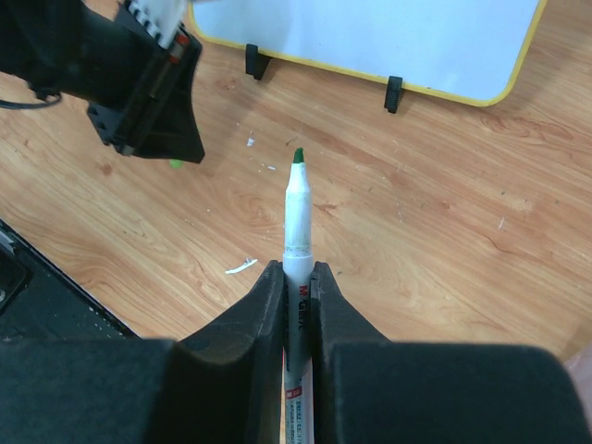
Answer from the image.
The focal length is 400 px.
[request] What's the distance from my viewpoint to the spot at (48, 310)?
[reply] 424 mm
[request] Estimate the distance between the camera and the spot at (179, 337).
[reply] 382 mm
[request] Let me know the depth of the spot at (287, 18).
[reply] 396 mm
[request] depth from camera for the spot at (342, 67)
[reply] 397 mm
